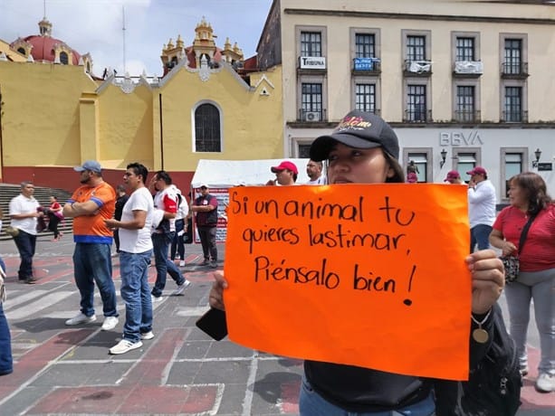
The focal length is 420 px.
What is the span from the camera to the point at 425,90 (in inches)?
1161

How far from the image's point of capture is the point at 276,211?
1.54 m

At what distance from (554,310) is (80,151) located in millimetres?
28564

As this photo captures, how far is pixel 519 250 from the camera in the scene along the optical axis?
3.44 metres

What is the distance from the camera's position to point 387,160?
1.51 meters

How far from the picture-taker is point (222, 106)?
2787 centimetres

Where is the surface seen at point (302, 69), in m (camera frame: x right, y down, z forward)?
(1.71, -9.38, 28.14)

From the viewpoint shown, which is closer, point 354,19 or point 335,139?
point 335,139

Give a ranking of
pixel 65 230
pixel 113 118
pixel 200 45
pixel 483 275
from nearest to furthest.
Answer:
pixel 483 275, pixel 65 230, pixel 113 118, pixel 200 45

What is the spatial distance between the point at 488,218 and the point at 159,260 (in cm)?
500

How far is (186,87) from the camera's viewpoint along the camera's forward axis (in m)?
27.5

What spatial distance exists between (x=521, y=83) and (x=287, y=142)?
17.7 metres

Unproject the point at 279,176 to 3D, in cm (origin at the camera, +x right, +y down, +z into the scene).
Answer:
(2, -37, 496)

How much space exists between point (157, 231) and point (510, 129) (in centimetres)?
3050

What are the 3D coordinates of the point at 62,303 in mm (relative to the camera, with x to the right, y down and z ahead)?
(-3271, 1456, 6356)

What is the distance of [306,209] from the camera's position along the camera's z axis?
149 cm

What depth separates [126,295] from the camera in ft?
13.9

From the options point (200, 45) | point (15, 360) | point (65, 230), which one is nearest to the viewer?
point (15, 360)

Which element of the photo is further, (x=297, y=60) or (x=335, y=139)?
(x=297, y=60)

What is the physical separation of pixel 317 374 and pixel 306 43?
1158 inches

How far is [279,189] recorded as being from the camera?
1.53 m

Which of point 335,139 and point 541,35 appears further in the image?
point 541,35

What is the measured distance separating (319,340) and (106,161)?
28781mm
